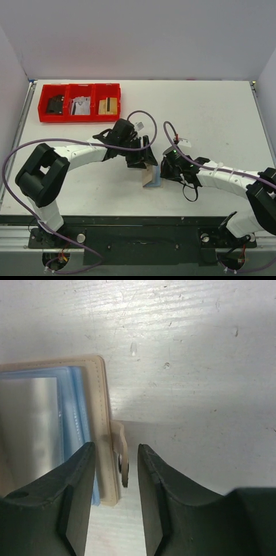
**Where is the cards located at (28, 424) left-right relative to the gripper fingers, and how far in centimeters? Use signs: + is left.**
5.1

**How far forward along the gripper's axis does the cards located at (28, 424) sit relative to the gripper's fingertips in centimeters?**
1.0

